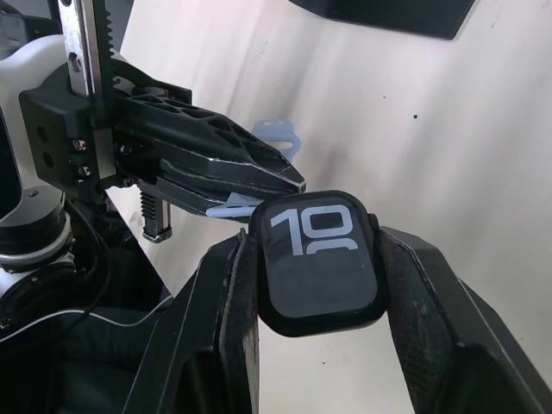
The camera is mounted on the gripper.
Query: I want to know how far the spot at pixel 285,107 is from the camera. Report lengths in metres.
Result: 0.240 metres
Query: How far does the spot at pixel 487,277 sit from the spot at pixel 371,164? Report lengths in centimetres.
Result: 7.6 centimetres
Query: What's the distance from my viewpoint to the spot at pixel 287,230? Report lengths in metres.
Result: 0.095 metres
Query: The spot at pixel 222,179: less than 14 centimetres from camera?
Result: yes
